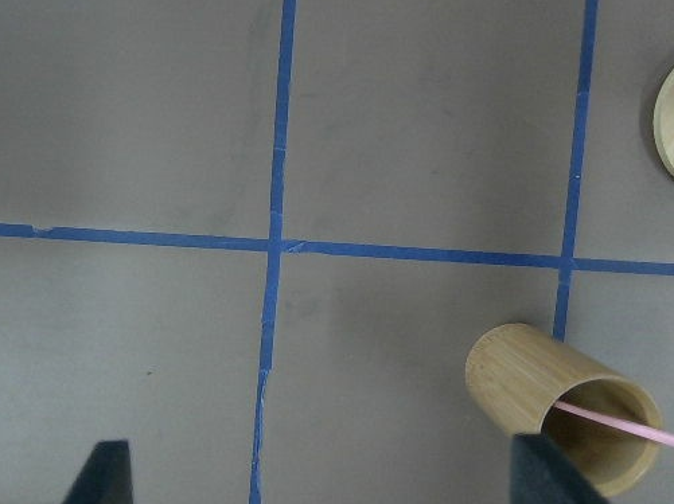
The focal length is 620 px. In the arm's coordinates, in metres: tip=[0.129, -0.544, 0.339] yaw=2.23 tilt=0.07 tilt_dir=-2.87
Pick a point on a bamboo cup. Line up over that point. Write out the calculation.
Bamboo cup: at (519, 371)
Where the gripper would land: (276, 285)
Offset right in the image ≈ 0.166 m
Offset up in the image ≈ -0.054 m
Image right, in the arm's axes = (cos(yaw), sin(yaw)) = (cos(2.23), sin(2.23)) = (-0.612, 0.790)
Image up, in the arm's axes = (-sin(yaw), cos(yaw)) = (-0.790, -0.612)
Move = offset right × image right + offset up × image up = 0.166 × (-0.612, 0.790) + (-0.054) × (-0.790, -0.612) = (-0.059, 0.164) m
Goal = tip + move = (0.129, -0.544) + (-0.059, 0.164) = (0.070, -0.380) m
Length of the move = √((-0.059)² + 0.164²) = 0.174 m
Lined up before the move (within 0.02 m)? 0.174 ≥ 0.02, so no
